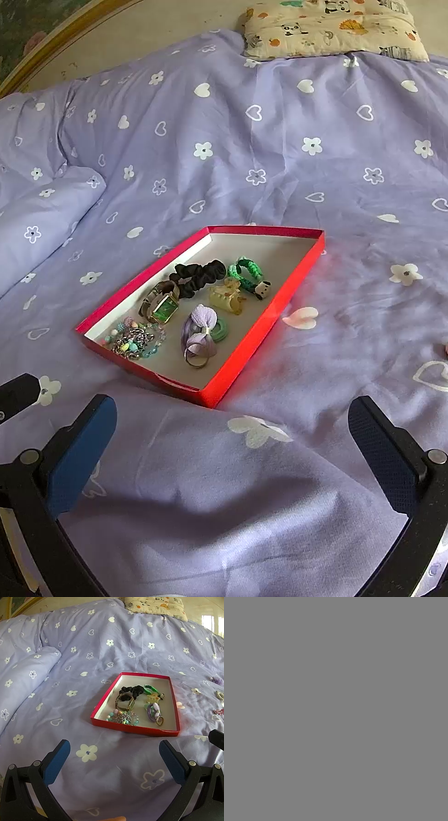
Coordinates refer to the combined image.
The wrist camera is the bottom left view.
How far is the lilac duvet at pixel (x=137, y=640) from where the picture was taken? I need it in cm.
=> 49.7 centimetres
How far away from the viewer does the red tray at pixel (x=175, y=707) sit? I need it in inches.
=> 10.2 inches
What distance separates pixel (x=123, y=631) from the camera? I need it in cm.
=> 48.4 centimetres
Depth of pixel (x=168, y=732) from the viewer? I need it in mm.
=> 194 millimetres
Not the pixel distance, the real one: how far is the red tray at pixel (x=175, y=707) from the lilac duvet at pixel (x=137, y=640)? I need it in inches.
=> 17.8 inches
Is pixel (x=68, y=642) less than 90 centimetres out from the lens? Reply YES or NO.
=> YES
